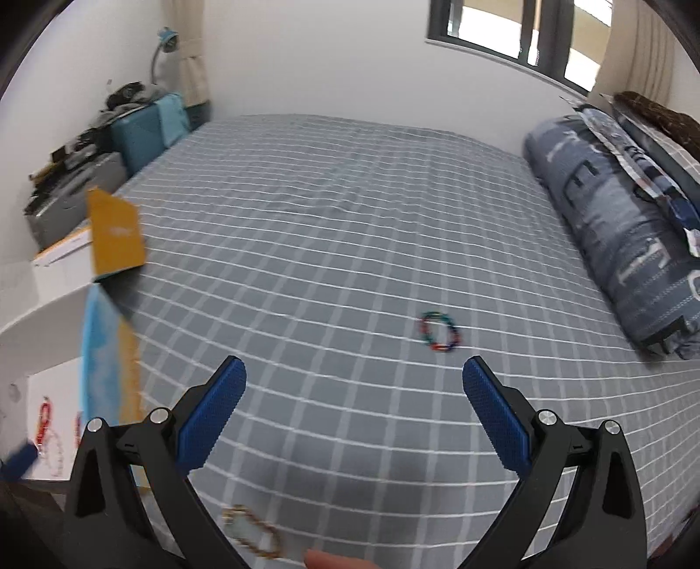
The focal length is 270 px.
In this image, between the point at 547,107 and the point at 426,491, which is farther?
the point at 547,107

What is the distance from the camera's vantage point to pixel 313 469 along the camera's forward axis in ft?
0.723

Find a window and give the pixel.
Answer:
(516,31)

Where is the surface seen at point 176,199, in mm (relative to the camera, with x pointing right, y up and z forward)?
(-485, 231, 580)

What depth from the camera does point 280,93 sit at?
890 mm

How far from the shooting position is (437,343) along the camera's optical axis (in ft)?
1.129

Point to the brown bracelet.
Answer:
(253, 531)

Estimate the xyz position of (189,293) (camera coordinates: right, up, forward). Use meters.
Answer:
(-0.263, -0.013, 0.364)

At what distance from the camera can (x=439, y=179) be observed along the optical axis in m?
0.707

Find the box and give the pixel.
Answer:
(47, 306)

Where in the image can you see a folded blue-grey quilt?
[613, 228]

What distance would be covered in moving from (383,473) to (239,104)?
1363 millimetres

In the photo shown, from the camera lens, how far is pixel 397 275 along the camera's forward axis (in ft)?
1.437

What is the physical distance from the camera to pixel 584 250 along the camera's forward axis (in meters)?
0.536

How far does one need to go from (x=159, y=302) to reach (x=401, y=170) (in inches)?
27.28

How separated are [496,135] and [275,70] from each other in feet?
3.081

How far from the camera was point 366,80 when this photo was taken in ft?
2.664

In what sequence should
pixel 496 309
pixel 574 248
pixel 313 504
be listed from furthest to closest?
pixel 574 248
pixel 496 309
pixel 313 504

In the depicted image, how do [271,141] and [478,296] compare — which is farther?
[271,141]

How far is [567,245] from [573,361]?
1.376 ft

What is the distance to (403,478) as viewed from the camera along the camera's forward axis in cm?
21.8
